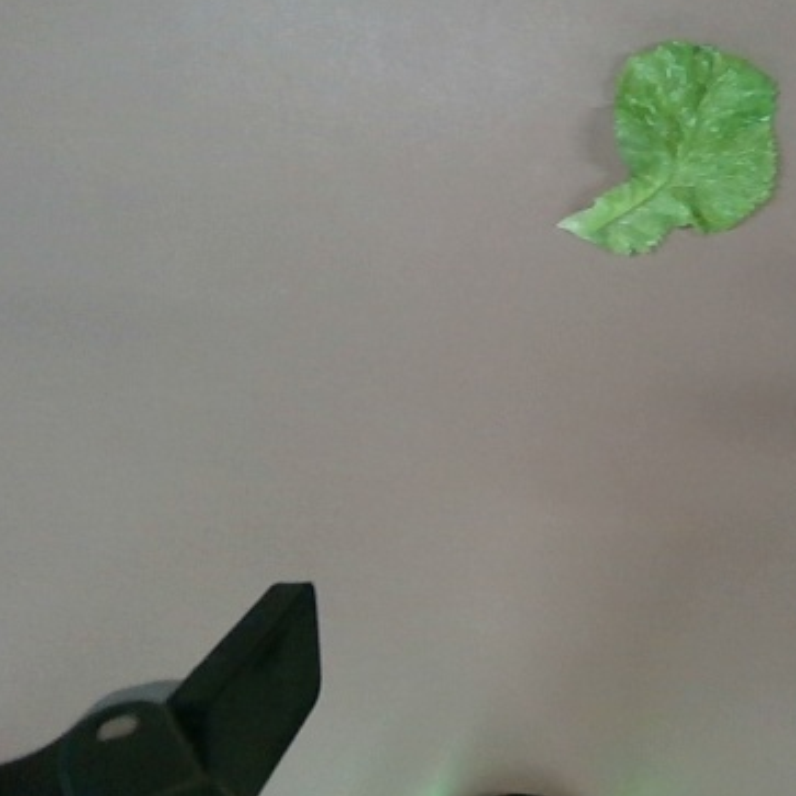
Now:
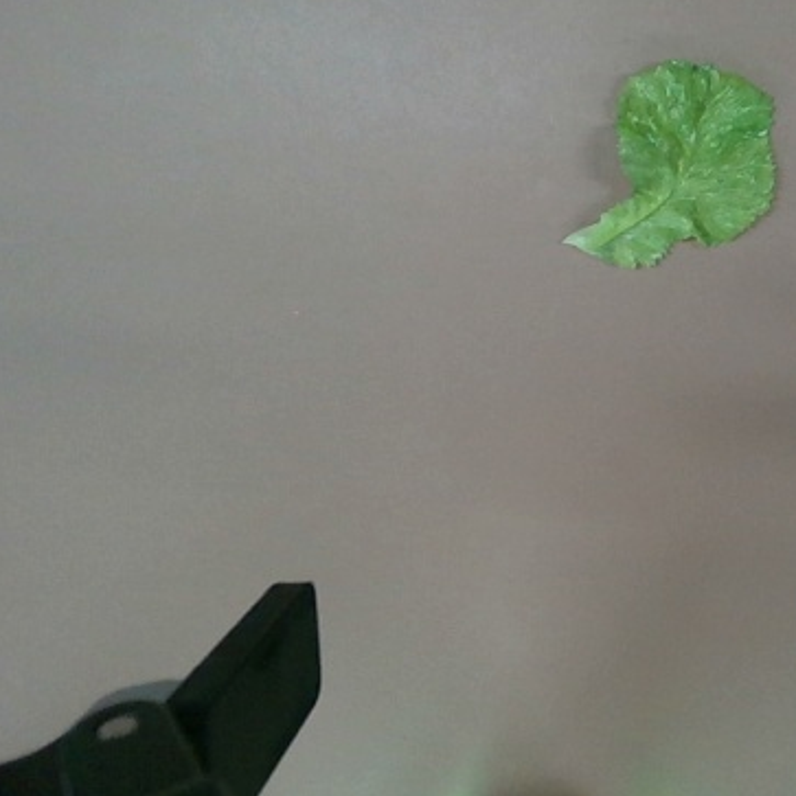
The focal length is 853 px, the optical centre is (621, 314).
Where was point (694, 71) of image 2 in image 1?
[695, 52]
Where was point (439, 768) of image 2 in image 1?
[420, 755]
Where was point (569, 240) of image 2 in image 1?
[562, 224]
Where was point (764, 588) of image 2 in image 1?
[753, 585]
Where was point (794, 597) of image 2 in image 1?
[785, 595]
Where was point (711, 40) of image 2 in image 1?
[714, 20]
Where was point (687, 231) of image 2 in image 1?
[684, 218]
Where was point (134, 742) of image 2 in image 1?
on the gripper
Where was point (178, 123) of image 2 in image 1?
[164, 94]
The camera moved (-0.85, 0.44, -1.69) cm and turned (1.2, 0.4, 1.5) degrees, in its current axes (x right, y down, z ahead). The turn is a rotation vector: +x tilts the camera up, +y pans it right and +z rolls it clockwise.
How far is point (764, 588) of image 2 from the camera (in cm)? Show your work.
In image 1: (753, 585)
Lens distortion: small
Without the rotation = (753, 585) rotated by (-1.2, -0.4, -1.5) degrees = (755, 601)
Parallax in y = 601 - 588 = 13 px
Pixels from centre = 601 - 314 = 287 px
Depth = (focal length × move down - pixels from centre × move ahead) / parallax = (853 × 0.44 - 287 × (-1.69)) / 13 = (375.32 - (-485.03)) / 13 = 860.35 / 13 = 66.2 cm
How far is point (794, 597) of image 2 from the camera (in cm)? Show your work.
In image 1: (785, 595)
Lens distortion: small
Without the rotation = (785, 595) rotated by (-1.2, -0.4, -1.5) degrees = (788, 610)
Parallax in y = 610 - 597 = 13 px
Pixels from centre = 610 - 314 = 296 px
Depth = (focal length × move down - pixels from centre × move ahead) / parallax = (853 × 0.44 - 296 × (-1.69)) / 13 = (375.32 - (-500.24)) / 13 = 875.56 / 13 = 67.4 cm
